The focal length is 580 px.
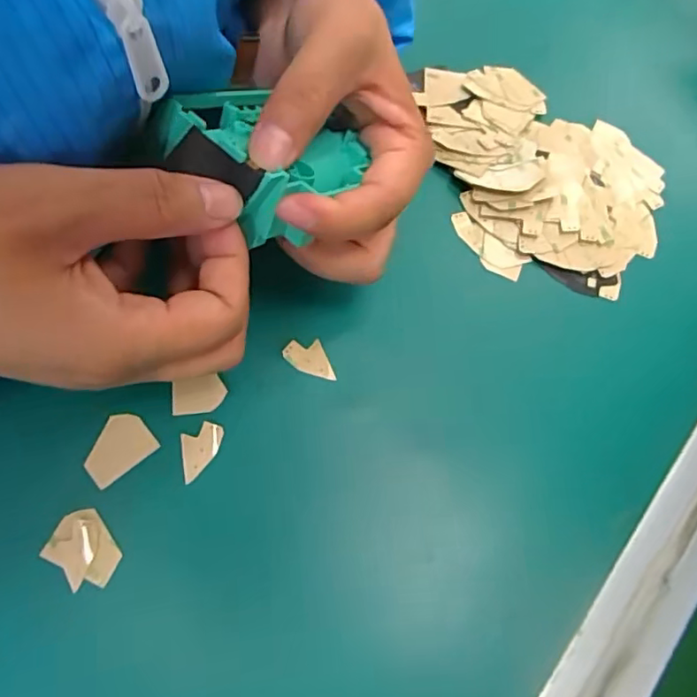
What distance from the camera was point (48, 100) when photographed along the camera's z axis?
0.165 m

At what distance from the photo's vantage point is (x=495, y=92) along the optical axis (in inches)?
13.13

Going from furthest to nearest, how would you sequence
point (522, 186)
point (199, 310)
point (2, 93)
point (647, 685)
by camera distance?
point (522, 186) → point (647, 685) → point (199, 310) → point (2, 93)

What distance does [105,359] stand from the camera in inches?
6.82

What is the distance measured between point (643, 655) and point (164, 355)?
0.762 ft

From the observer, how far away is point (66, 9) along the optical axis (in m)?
0.157

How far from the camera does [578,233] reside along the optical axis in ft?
0.993

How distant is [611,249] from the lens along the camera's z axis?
0.305 m

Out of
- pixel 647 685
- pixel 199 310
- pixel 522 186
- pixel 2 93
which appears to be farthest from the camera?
pixel 522 186

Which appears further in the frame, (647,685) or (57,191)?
(647,685)

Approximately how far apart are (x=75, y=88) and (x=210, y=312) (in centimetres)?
7.5

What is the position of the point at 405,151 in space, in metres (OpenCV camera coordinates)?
(0.023, -0.079, 0.235)

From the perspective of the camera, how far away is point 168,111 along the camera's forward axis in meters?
0.205

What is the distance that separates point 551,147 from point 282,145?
18.6 cm

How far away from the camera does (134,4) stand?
0.522 ft

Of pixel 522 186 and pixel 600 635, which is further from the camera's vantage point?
pixel 522 186

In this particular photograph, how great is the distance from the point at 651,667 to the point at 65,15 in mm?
316

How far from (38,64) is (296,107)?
0.078 meters

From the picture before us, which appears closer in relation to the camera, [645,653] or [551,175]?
[645,653]

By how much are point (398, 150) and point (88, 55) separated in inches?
4.53

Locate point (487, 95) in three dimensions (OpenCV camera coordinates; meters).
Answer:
(0.079, -0.144, 0.332)

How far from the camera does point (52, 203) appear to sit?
0.540 feet

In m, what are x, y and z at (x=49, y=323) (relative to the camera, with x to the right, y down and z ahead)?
(-0.084, -0.007, 0.164)
